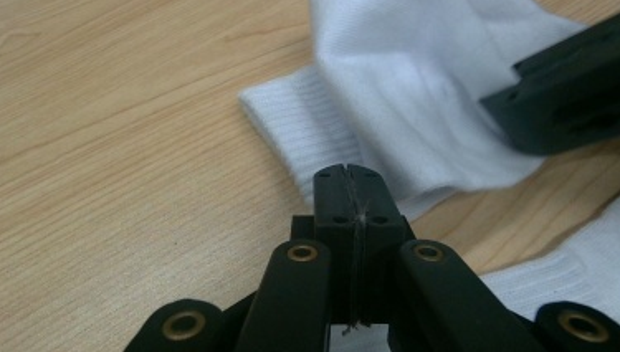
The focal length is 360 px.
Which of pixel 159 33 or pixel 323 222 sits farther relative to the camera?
pixel 159 33

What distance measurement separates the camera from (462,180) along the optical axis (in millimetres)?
106

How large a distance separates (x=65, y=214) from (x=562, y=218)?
0.541ft

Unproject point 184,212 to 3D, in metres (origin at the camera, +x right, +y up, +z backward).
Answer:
(-0.042, -0.012, -0.120)

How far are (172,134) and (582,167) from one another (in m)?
0.145

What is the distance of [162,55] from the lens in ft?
0.503

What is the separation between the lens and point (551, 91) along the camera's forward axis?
86mm

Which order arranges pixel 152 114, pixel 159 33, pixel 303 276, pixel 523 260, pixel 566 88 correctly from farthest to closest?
pixel 159 33
pixel 152 114
pixel 523 260
pixel 566 88
pixel 303 276

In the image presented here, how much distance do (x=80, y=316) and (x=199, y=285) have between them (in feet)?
0.121

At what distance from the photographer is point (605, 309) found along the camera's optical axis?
0.097 m

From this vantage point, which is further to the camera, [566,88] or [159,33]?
[159,33]

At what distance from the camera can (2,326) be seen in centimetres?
10.6

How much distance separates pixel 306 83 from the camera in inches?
5.11

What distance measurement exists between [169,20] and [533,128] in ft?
0.498

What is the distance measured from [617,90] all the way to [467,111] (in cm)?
3.4

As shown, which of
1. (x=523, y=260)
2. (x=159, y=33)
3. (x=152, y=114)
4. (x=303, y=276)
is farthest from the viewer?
(x=159, y=33)

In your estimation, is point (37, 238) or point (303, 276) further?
point (37, 238)

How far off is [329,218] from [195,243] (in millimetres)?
57

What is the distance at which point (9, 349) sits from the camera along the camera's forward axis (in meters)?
0.103

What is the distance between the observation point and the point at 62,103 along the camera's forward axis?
5.68 inches

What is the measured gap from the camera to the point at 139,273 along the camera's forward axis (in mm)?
111

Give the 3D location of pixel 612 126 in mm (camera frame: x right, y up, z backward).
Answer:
(73, 12, -86)

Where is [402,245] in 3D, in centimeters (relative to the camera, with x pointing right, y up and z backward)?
(1.9, -1.4, -7.2)
